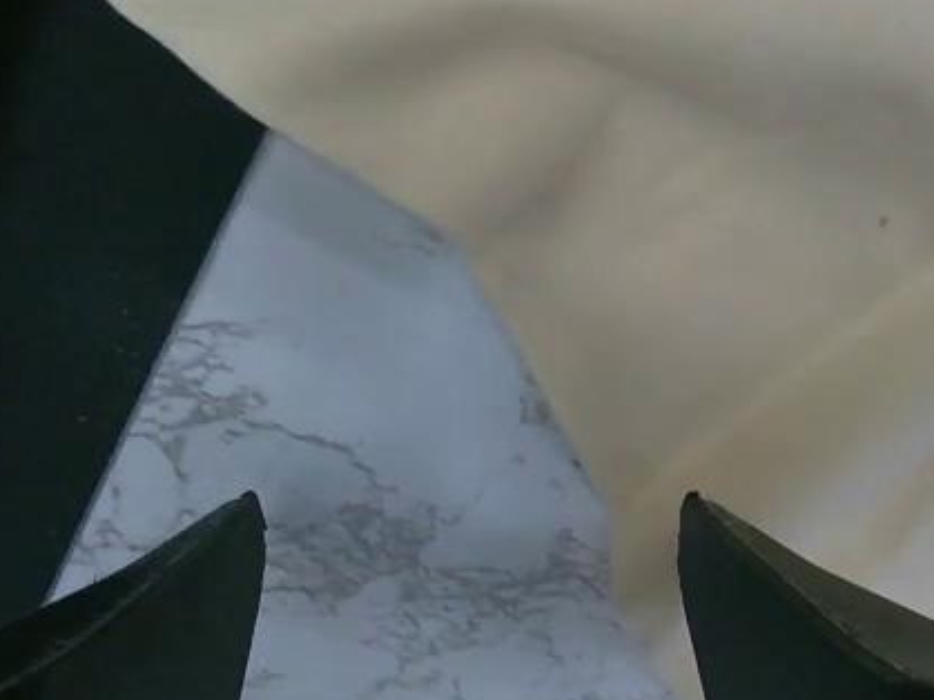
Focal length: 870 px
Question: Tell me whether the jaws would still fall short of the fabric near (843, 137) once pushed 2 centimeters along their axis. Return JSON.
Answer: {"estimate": true}

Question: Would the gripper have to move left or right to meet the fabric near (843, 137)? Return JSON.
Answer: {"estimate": "right"}

